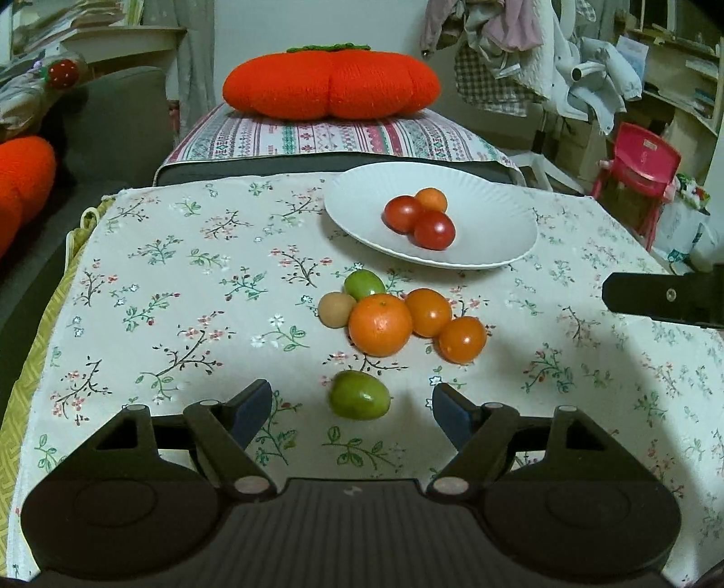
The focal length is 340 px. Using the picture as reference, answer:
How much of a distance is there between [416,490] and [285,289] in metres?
0.223

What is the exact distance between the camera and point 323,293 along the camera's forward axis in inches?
10.57

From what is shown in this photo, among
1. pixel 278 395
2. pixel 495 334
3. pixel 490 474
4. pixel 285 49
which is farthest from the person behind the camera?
pixel 285 49

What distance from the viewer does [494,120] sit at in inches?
66.75

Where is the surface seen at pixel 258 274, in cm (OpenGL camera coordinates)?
(-7.9, 3.0, -27.7)

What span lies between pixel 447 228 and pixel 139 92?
0.505m

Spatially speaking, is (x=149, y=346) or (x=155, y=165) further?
(x=155, y=165)

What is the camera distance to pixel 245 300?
25.6 cm

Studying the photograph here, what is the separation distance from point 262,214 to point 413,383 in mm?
250

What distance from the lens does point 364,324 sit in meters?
0.211

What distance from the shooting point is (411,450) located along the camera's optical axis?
6.99 inches

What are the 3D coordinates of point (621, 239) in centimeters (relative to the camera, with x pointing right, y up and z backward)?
(43.3, 11.4, -40.5)

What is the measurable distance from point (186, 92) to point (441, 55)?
1.386 m

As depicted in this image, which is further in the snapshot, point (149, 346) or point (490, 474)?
point (149, 346)

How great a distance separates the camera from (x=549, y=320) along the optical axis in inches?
10.15

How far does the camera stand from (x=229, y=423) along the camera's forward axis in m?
0.101

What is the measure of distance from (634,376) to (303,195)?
0.398m

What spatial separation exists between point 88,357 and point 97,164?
0.358m

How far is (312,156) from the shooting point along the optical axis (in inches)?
16.43

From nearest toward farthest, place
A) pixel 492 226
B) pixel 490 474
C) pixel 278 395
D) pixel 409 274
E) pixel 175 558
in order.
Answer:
pixel 175 558 < pixel 490 474 < pixel 278 395 < pixel 409 274 < pixel 492 226

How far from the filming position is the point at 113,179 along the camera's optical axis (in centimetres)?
38.7

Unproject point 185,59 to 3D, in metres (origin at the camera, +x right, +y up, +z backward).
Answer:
(-0.853, 1.284, -1.214)
